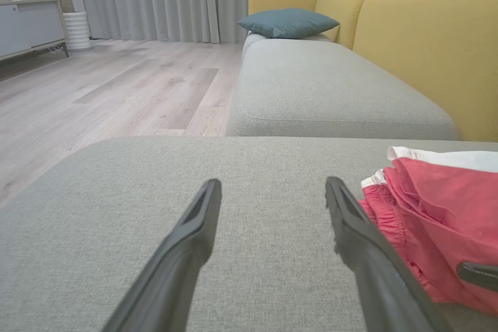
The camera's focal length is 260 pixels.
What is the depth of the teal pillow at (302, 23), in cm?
165.9
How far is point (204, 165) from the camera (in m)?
0.343
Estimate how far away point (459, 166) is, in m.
0.218
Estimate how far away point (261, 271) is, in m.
0.211
